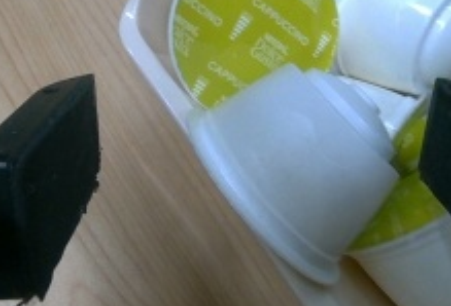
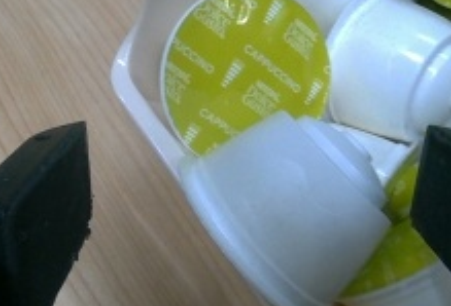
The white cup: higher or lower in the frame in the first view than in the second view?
Higher

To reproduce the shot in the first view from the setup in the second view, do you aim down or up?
Down

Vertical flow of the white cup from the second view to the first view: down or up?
Up

